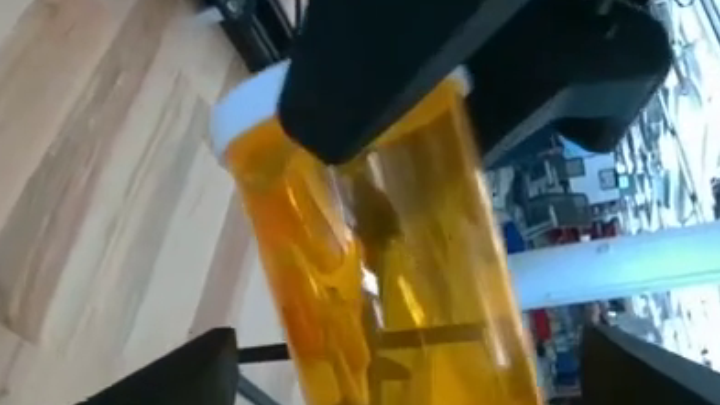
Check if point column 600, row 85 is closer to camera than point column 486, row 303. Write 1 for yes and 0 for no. 0
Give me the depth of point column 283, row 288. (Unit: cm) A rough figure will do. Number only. 10
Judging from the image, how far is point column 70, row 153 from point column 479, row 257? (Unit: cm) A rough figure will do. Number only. 27
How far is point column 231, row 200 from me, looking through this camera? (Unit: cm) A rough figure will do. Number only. 43
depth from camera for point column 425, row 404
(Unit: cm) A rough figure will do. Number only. 9
